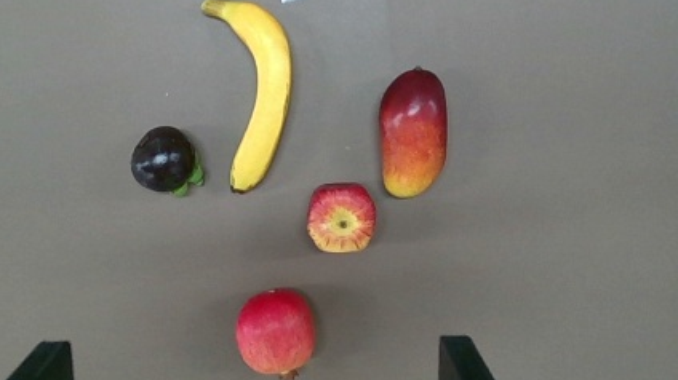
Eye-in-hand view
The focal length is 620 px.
Query: With the gripper opened to 30 millimetres, will the apple at pixel (342, 208) fit between the fingers?
Result: No
